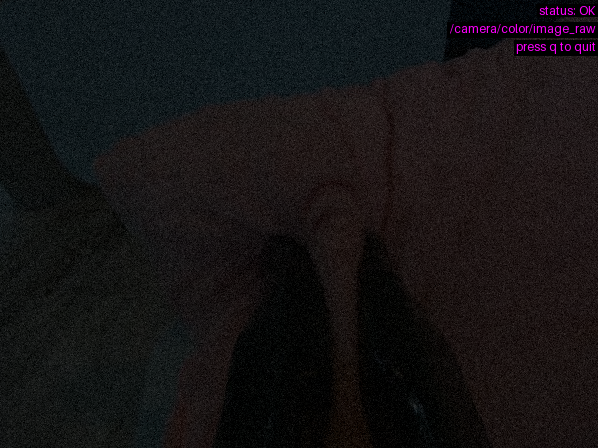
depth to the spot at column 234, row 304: 4.4 inches
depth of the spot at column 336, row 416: 2.5 inches
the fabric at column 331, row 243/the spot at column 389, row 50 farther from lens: The spot at column 389, row 50
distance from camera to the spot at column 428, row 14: 11.9 inches
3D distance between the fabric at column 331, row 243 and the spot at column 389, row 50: 11.1 inches
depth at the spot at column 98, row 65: 10.7 inches
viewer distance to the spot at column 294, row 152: 3.6 inches
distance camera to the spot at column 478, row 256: 3.5 inches
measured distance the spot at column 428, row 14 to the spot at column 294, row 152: 11.0 inches
